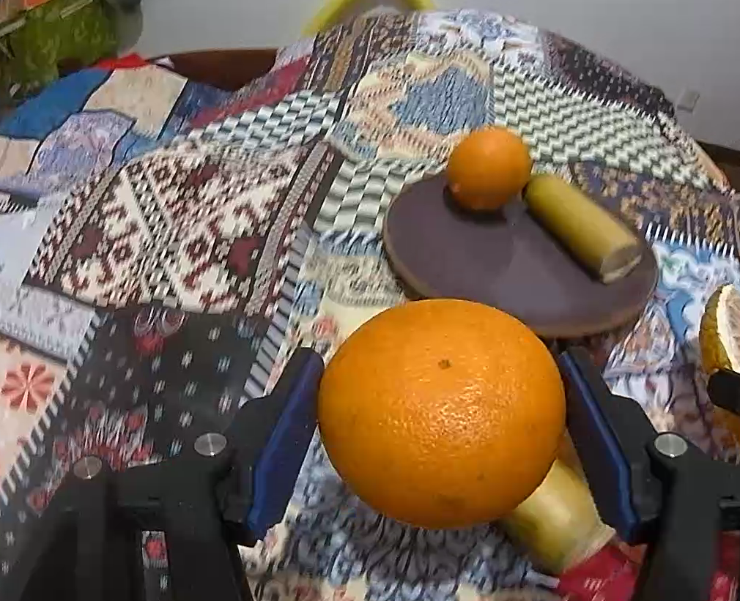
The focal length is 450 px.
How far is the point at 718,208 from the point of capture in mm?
333

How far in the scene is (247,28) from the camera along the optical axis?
1.305 m

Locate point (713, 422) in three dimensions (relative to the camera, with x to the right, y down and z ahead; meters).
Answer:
(0.198, 0.082, 0.205)

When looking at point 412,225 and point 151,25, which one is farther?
point 151,25

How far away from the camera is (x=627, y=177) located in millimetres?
388

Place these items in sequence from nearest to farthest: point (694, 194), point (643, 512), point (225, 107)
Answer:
point (643, 512) < point (694, 194) < point (225, 107)

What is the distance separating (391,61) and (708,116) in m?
1.698

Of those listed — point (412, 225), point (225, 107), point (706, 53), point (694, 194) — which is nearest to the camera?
point (412, 225)

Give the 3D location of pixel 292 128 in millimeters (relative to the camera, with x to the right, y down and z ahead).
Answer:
(-86, -178, 447)

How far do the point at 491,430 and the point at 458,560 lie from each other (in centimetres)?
11.7

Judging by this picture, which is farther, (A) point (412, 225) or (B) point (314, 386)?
(A) point (412, 225)

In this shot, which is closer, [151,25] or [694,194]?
[694,194]

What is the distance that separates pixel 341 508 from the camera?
7.30 inches

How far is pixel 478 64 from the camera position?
0.493 meters

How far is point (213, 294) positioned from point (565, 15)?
150.3 centimetres

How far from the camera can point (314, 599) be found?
5.96 inches

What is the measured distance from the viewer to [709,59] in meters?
1.184

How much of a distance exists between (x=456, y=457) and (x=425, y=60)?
1.751ft

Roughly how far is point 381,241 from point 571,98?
405 mm

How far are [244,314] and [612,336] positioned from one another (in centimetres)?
22.4

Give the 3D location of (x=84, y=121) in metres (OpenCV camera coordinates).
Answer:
(-0.581, -0.319, 0.709)

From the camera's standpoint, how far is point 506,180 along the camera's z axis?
1.005 feet

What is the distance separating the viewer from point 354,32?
617 mm
